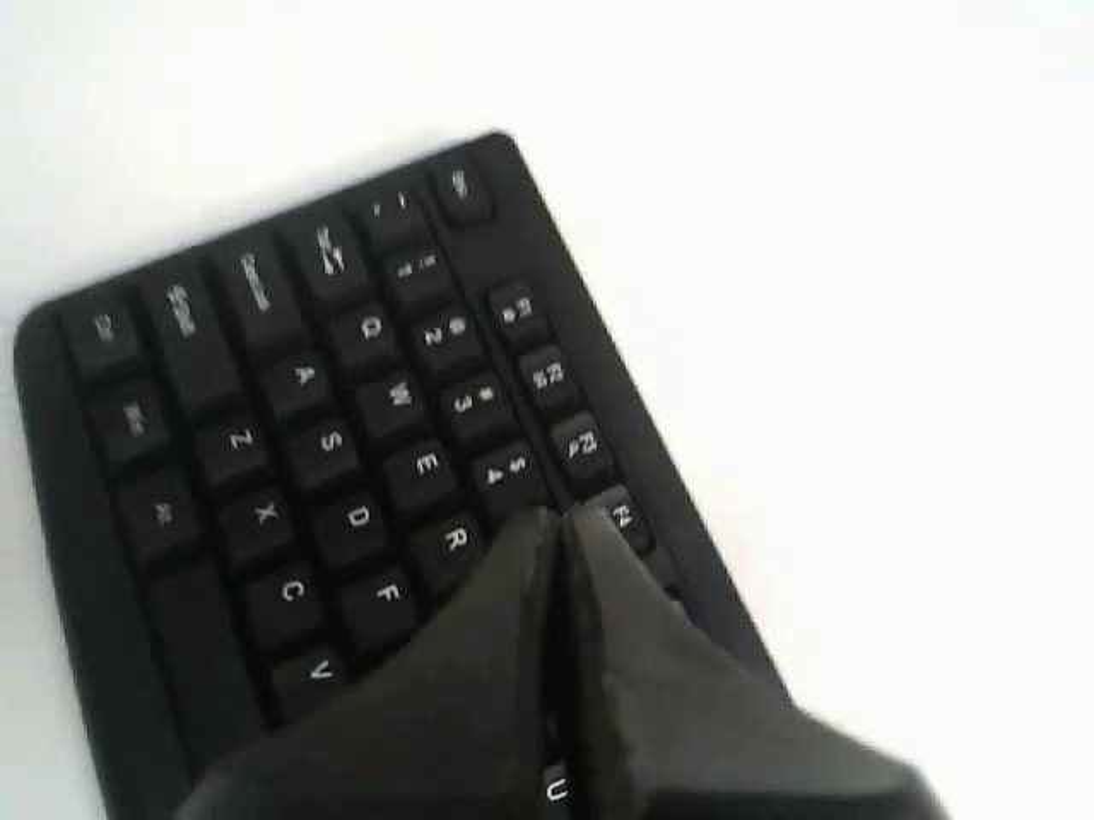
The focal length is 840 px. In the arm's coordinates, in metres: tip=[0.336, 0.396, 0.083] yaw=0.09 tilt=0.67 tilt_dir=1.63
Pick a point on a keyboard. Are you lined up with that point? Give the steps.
Keyboard: pixel (291, 419)
Going straight down, the gripper lands at: (533, 624)
Gap right in the picture ≈ -0.059 m
Gap up in the picture ≈ 0.046 m
Picture right, in the arm's axes = (cos(yaw), sin(yaw)) = (cos(0.09), sin(0.09)) = (0.996, 0.090)
Picture up, in the arm's axes = (-sin(yaw), cos(yaw)) = (-0.090, 0.996)
Move = gap right × picture right + gap up × picture up = -0.059 × (0.996, 0.090) + 0.046 × (-0.090, 0.996) = (-0.063, 0.041) m
Target = tip + move = (0.336, 0.396) + (-0.063, 0.041) = (0.273, 0.437) m
Length of the move = √((-0.063)² + 0.041²) = 0.075 m
Lined up (within 0.02 m)? 0.075 ≥ 0.02, so no
